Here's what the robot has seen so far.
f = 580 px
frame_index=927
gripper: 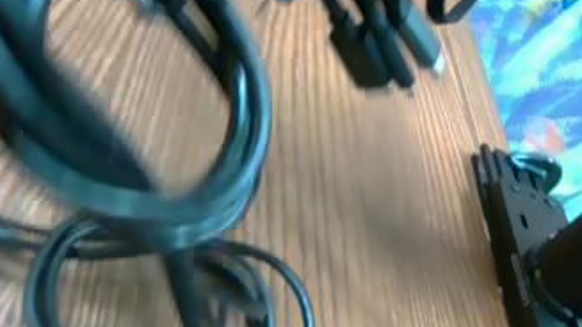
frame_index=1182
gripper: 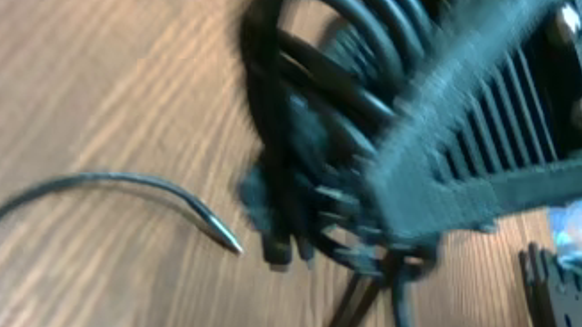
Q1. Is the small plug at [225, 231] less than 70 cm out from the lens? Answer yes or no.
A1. yes

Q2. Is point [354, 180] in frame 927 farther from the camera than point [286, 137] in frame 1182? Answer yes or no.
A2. yes

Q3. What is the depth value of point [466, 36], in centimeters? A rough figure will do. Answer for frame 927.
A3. 70 cm

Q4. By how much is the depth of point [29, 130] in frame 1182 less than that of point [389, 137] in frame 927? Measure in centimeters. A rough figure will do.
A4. 11 cm

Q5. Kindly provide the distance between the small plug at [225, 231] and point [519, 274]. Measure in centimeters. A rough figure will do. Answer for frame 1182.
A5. 28 cm

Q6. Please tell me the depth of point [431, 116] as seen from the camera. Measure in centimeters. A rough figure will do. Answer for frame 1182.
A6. 11 cm

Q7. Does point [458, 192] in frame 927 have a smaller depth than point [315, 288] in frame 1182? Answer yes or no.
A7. no

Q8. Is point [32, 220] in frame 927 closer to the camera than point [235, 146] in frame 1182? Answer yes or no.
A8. yes

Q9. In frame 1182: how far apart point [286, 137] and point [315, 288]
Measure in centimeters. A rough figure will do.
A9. 26 cm

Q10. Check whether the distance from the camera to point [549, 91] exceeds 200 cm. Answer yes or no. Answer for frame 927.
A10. no

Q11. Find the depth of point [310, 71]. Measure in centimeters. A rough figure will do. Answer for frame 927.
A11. 49 cm

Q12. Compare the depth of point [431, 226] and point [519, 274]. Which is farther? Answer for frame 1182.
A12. point [519, 274]

